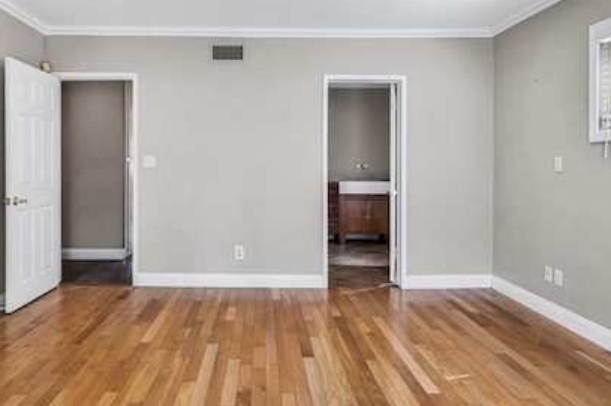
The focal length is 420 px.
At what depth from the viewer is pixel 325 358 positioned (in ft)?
9.09

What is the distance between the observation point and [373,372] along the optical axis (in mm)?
2611

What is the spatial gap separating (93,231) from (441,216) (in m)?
4.23

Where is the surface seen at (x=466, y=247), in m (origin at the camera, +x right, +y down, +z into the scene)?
(1.59, 0.44, 4.46)

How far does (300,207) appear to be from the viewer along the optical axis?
4.28 m

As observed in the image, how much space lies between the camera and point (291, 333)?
3.16m

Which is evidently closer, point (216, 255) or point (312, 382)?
point (312, 382)

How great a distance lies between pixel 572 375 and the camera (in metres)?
2.68

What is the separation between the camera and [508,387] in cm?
251

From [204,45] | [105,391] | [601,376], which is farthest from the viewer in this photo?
[204,45]

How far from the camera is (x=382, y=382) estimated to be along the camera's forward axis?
98.2 inches

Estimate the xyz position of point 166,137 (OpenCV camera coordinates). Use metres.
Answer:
(-1.41, -0.67, 4.11)

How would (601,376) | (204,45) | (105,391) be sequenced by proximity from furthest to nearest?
(204,45), (601,376), (105,391)

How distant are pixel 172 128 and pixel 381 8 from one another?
224cm

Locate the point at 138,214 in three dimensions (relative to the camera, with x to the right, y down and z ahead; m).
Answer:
(-1.69, 0.12, 4.12)

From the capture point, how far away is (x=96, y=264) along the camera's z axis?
508 cm

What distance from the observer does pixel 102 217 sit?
5.33 meters

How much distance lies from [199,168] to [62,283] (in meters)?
1.86

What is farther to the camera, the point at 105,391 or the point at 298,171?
the point at 298,171

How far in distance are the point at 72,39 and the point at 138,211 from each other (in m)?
1.85

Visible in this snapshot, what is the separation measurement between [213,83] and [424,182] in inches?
92.1

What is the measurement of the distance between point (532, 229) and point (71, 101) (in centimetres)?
541
